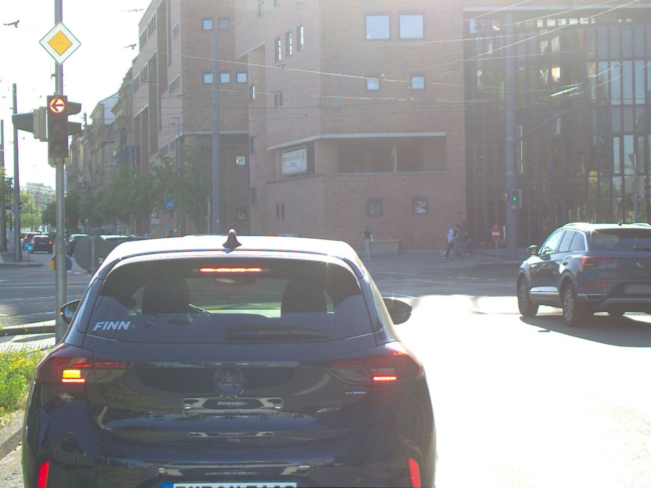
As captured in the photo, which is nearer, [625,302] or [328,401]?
[328,401]

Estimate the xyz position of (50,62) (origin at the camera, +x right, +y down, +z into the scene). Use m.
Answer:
(-3.54, -2.33, 17.89)

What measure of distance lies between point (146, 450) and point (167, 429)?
0.46 ft

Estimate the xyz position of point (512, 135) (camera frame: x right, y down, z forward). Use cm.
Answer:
(994, -571, 7416)

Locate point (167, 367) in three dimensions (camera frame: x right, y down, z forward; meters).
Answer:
(-0.60, 0.47, 5.28)

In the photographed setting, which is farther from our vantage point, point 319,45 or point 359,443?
point 319,45

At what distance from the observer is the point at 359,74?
7464cm

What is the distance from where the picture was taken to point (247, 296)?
5678 mm

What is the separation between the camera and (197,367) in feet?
17.5

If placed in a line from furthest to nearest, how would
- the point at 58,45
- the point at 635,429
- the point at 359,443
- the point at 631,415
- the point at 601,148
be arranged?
1. the point at 601,148
2. the point at 58,45
3. the point at 631,415
4. the point at 635,429
5. the point at 359,443

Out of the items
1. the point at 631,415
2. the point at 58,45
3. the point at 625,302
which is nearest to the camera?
the point at 631,415

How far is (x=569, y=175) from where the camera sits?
7281cm

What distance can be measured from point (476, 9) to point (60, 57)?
191ft

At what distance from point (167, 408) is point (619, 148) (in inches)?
2855

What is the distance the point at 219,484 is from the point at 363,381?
2.29 ft

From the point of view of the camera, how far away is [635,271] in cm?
1999

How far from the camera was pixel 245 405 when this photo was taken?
5266 millimetres

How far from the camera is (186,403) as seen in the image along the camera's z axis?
5339 millimetres

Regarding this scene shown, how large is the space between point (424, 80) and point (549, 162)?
26.0ft

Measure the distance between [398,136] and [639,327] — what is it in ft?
183

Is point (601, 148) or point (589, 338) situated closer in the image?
point (589, 338)

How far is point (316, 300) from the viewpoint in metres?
5.73

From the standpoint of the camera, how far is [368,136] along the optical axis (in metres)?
74.7
